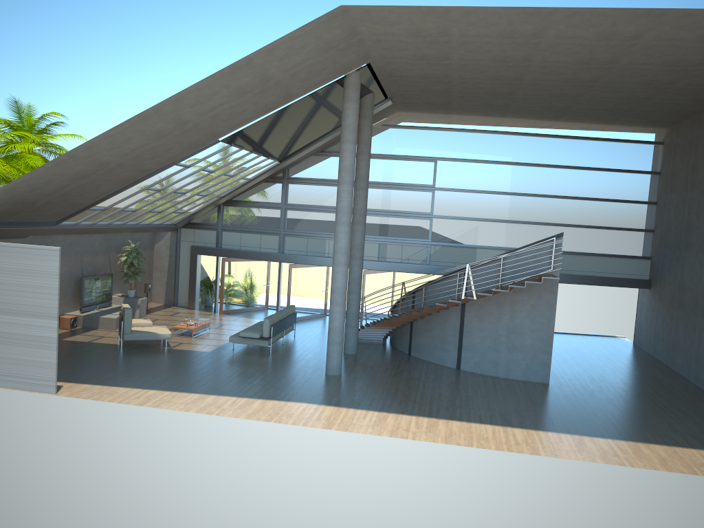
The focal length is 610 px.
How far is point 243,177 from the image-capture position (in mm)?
18830

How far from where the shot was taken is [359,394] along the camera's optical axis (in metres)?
12.7

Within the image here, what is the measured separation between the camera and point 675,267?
57.9ft

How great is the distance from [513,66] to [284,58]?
16.7 feet

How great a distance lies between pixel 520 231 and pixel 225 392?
11.6 meters

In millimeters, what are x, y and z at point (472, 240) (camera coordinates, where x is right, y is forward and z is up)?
(3929, 19851, 750)

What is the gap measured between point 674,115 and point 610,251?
473cm

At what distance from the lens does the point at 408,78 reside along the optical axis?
586 inches

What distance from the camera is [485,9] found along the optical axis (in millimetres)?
9782

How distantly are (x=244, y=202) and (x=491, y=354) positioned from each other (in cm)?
1037

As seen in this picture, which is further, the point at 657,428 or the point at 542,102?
the point at 542,102

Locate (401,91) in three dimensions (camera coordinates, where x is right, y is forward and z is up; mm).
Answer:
(1346, 16459, 4649)

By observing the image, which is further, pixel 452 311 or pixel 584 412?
pixel 452 311

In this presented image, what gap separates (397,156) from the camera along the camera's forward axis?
1978cm

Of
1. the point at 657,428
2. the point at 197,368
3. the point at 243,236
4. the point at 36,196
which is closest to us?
the point at 657,428

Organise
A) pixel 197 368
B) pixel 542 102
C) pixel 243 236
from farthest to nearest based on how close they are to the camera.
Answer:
pixel 243 236 > pixel 542 102 > pixel 197 368

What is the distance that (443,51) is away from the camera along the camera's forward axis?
1229 centimetres

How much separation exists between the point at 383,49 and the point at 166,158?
5.44 metres

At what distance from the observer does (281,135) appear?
52.8ft

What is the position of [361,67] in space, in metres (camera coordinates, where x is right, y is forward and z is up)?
(0.22, 13.56, 4.37)

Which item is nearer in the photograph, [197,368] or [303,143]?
[197,368]

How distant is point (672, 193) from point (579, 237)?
9.75ft

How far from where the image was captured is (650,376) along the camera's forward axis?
1611 cm
